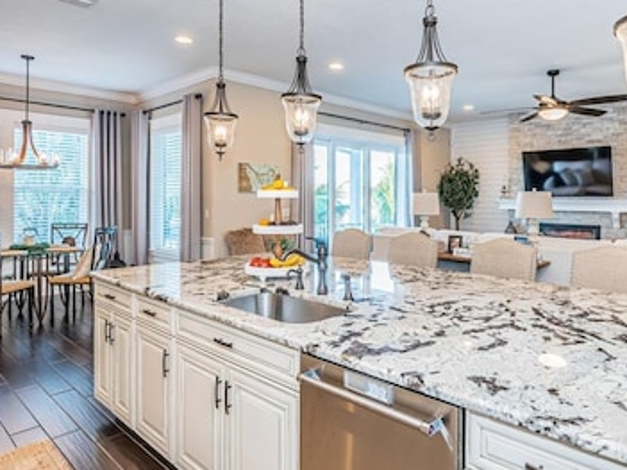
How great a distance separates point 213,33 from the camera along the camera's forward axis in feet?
15.7

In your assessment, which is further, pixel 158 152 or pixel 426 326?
pixel 158 152

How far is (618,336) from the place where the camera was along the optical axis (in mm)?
1646

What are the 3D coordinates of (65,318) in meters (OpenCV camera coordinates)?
(-2.61, 0.90, 5.66)

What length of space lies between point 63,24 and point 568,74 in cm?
544

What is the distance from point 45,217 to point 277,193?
5.36 m

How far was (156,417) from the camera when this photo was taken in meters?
2.56

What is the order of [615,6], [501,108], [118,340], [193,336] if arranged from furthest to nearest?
[501,108], [615,6], [118,340], [193,336]

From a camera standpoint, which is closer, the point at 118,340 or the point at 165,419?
the point at 165,419

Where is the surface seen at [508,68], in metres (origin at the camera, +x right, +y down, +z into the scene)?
(2.30, -1.95, 5.75)

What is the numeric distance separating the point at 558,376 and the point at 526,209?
4910 millimetres

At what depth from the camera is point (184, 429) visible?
2329 mm

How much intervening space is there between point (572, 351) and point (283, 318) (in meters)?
1.53

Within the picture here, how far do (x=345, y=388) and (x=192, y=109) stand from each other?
215 inches

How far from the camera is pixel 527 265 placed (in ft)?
10.1

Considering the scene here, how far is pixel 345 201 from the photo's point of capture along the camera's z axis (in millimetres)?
8122

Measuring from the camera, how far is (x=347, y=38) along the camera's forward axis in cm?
483

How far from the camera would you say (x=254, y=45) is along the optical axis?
511cm

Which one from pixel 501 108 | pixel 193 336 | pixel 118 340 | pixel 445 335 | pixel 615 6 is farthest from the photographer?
pixel 501 108

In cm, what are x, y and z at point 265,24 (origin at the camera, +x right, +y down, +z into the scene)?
(-40, -184, 450)

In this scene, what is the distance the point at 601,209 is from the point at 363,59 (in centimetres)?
469

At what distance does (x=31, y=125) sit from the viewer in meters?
6.31

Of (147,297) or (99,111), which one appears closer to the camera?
(147,297)
